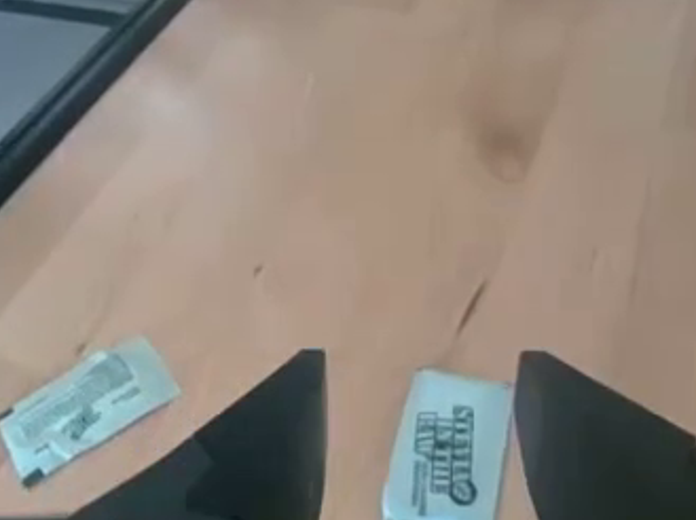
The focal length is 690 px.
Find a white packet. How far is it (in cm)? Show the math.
Location: (443, 487)
Endpoints: (392, 457), (500, 477)
Span in pixels = √((500 - 392)² + (477 - 457)²) = 110 px
Actual span ≈ 3.4 cm
Depth = focal length · actual span / span in pixels = 690 · 3.4 / 110 = 21.3 cm
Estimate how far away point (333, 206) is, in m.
0.300
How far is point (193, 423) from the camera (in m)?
0.246
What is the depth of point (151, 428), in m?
0.247
